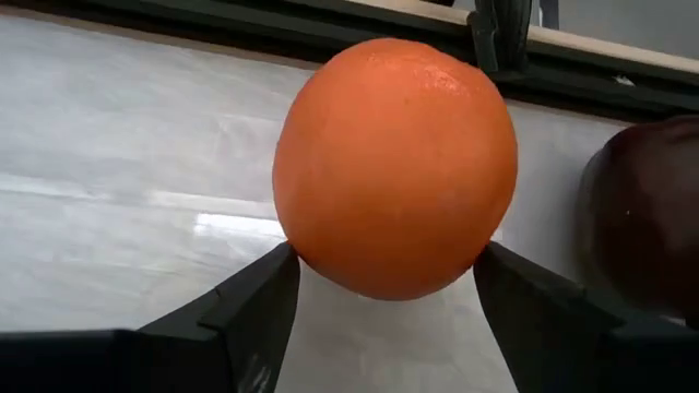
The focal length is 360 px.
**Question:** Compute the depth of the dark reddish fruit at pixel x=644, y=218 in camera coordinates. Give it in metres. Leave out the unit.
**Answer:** 0.12

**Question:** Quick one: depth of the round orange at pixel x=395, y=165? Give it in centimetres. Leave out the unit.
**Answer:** 8

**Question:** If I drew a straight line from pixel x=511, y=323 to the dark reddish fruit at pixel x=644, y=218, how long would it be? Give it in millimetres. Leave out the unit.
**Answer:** 77

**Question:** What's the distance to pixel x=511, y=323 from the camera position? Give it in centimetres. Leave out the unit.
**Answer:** 8

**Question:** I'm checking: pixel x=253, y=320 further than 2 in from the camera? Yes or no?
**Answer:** Yes

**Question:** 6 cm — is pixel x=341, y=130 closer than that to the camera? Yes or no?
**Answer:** No

